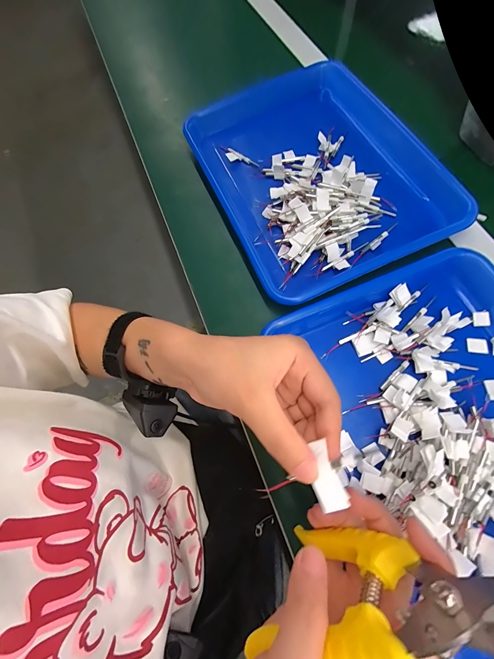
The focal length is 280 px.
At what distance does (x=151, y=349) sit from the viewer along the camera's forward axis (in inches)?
8.37

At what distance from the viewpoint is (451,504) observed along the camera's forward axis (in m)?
0.214

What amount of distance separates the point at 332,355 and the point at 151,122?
0.476m

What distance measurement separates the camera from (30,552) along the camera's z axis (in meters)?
0.144

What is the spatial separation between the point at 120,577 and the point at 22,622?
0.069 metres

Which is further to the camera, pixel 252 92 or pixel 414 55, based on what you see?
pixel 414 55

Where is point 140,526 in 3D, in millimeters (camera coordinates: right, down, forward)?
(-84, 155, 219)

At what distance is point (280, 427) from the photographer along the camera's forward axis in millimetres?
151

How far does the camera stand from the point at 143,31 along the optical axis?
0.758 m

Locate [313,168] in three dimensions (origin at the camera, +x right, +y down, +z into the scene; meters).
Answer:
(0.089, -0.214, 0.370)

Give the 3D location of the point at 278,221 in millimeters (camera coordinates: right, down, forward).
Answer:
(39, -133, 344)

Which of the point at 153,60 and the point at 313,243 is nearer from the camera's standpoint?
the point at 313,243

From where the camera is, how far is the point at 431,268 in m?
0.293

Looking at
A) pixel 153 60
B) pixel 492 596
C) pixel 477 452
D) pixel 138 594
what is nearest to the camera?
pixel 492 596

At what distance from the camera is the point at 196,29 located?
2.750ft

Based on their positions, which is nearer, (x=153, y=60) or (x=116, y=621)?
(x=116, y=621)

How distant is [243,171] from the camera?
15.24 inches

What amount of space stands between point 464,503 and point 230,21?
1292 mm

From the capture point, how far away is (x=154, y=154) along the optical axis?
17.15 inches

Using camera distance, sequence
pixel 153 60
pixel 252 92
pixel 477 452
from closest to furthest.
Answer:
1. pixel 477 452
2. pixel 252 92
3. pixel 153 60

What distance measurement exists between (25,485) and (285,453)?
0.489ft

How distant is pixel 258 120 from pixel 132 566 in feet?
1.795

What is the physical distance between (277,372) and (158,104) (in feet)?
1.737
